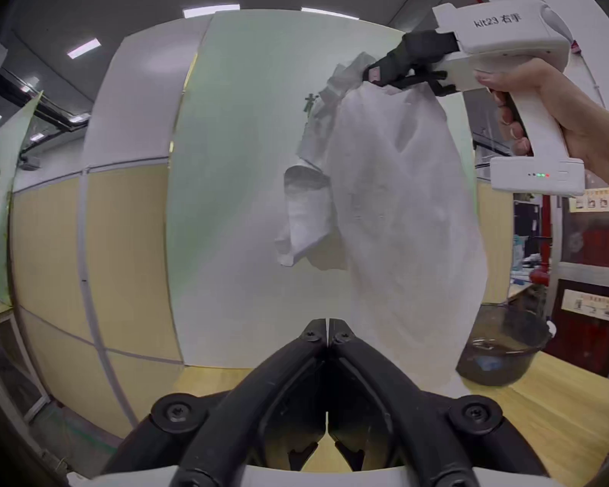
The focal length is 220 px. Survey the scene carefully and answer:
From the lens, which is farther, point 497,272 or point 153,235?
point 497,272

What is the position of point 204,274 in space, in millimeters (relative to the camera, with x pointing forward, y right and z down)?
(588, -288, 91)

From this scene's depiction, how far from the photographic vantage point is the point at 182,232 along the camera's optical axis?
572 millimetres

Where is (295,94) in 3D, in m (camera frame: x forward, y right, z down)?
(0.588, -0.040, -0.473)

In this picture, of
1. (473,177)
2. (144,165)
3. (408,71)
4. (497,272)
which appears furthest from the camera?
(497,272)

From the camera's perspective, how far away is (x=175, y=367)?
57.8 cm

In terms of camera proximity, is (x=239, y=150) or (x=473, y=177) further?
(x=473, y=177)

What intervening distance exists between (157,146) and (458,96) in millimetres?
1215

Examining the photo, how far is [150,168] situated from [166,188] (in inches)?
3.81

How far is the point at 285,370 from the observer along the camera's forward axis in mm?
69

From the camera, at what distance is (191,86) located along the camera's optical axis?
1.776 feet

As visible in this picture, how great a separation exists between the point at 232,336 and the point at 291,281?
0.254 m

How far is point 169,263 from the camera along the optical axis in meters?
0.572

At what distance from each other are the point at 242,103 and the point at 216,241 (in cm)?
42.8

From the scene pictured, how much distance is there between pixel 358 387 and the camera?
0.066 metres

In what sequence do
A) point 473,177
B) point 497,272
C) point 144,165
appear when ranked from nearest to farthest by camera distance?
1. point 144,165
2. point 473,177
3. point 497,272

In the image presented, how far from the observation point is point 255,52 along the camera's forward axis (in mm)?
557

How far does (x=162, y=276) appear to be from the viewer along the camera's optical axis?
57.3 centimetres

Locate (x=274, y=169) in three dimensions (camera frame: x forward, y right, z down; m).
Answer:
(0.596, -0.089, -0.209)

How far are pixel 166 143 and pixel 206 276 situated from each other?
0.427 metres

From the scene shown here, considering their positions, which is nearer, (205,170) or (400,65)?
(400,65)

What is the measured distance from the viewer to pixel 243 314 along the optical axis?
61.1 centimetres

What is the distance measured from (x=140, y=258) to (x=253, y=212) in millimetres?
396
